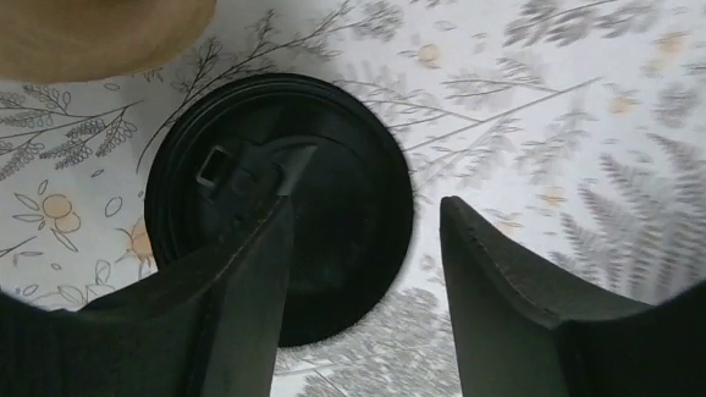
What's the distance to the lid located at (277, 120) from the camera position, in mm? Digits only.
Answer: 189
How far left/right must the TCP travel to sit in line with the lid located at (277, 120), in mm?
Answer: left: 33
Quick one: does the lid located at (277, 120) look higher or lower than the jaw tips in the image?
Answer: higher
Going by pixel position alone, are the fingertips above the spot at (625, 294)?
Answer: yes
